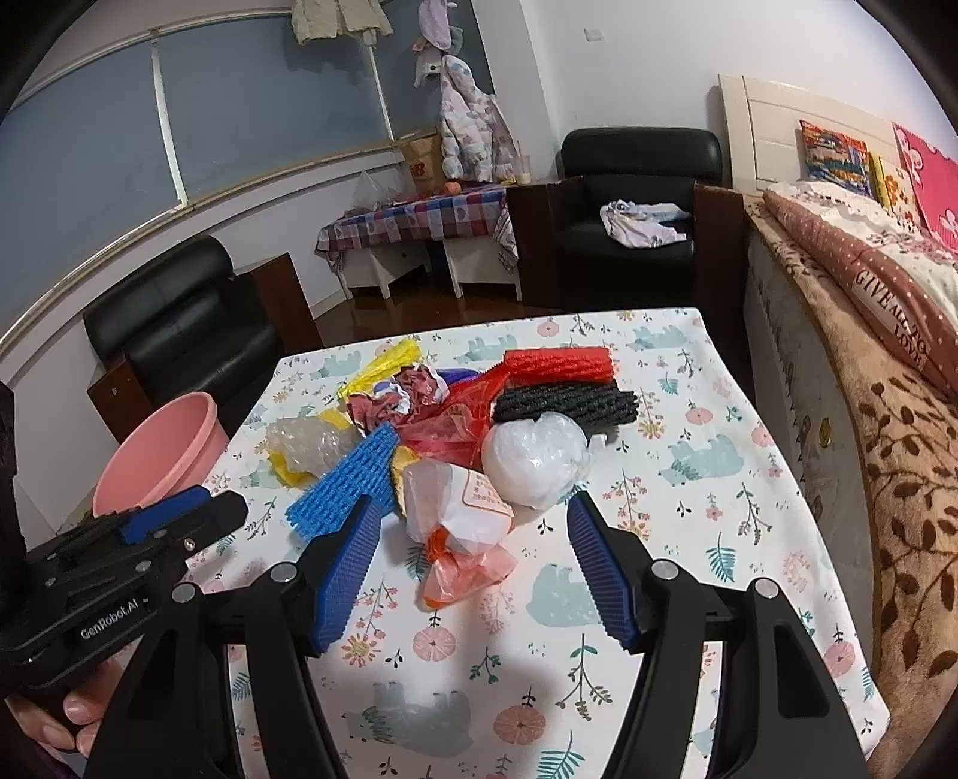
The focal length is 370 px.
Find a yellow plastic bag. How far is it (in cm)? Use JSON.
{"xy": [407, 353], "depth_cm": 37.3}
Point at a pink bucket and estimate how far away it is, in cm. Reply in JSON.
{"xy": [174, 447], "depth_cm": 40.7}
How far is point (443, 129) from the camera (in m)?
1.461
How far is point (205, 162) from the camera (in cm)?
120.3
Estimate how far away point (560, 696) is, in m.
0.129
